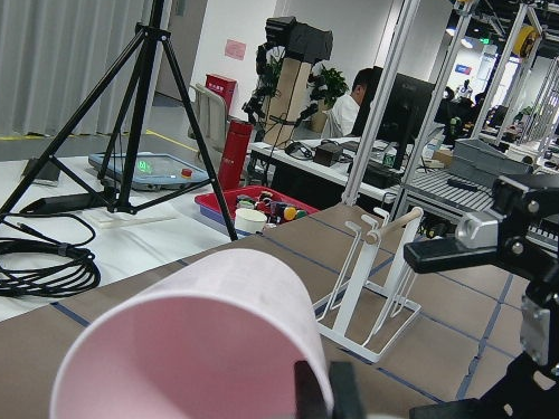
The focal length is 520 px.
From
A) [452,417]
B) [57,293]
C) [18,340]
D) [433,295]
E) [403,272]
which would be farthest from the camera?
[433,295]

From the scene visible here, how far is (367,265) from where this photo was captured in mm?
708

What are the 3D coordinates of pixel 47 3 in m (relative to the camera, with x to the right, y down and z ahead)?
(-1.635, -1.452, 3.685)

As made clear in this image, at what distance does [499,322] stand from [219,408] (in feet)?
2.938

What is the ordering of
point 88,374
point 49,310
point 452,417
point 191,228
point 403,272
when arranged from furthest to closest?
1. point 191,228
2. point 403,272
3. point 49,310
4. point 452,417
5. point 88,374

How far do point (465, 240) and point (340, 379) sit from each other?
0.098 meters

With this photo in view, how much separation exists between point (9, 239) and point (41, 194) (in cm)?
26.8

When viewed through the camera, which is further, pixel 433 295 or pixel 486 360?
pixel 433 295

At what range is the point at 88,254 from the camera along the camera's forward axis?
0.905 m

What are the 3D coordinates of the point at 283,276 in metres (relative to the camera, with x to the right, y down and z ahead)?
(0.002, 0.026, 0.199)

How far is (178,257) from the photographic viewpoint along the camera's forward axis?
1058 mm

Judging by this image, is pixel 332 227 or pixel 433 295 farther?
pixel 332 227

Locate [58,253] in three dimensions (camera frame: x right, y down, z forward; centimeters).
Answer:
(-39.2, 7.7, 93.2)

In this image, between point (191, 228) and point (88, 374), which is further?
point (191, 228)

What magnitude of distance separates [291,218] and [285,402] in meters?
1.196

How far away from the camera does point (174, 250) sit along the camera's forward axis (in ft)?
3.552

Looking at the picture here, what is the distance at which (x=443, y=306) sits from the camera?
976 mm

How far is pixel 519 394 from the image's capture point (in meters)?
0.221

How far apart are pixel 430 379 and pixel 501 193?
1.905ft

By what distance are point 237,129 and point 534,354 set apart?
124.8cm

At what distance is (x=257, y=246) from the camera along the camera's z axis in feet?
3.345

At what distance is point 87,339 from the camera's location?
6.27 inches

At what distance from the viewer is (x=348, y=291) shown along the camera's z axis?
73.1 cm
